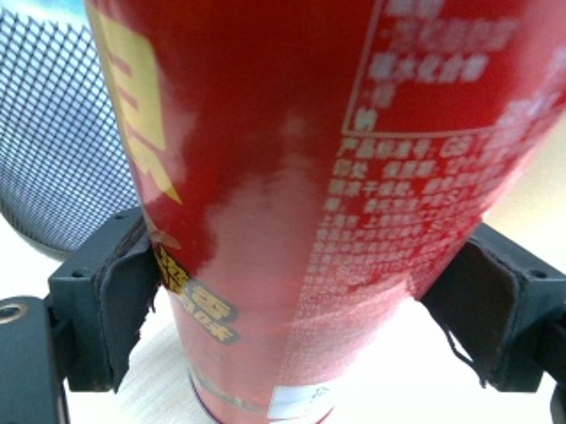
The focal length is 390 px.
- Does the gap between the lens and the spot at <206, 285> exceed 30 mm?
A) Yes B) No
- A
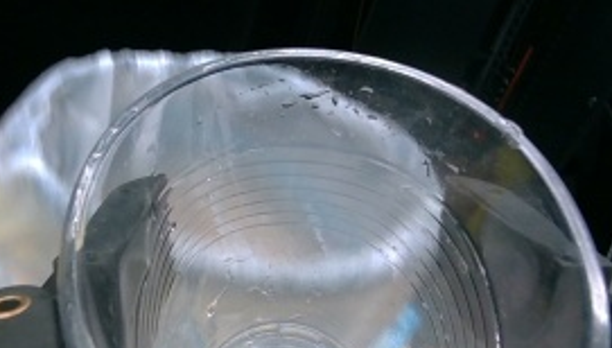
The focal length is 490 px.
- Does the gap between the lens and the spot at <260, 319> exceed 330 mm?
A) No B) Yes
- A
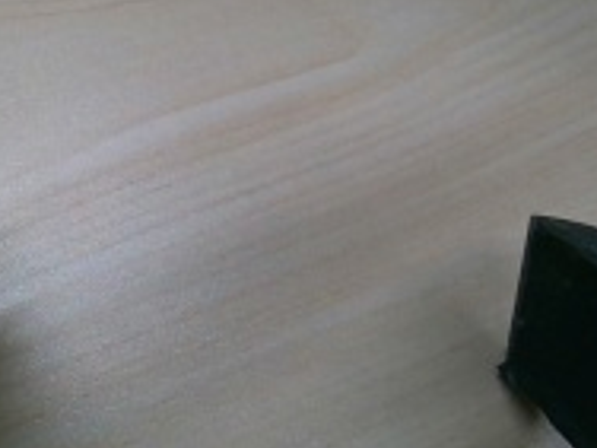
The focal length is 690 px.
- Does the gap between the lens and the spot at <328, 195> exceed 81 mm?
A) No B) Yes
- B
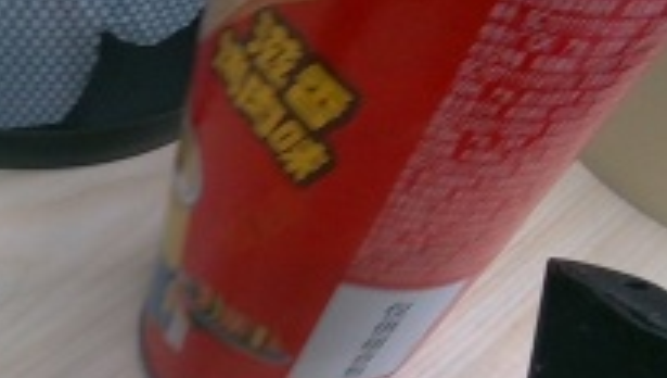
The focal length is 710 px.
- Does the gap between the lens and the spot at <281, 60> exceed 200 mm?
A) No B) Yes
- A
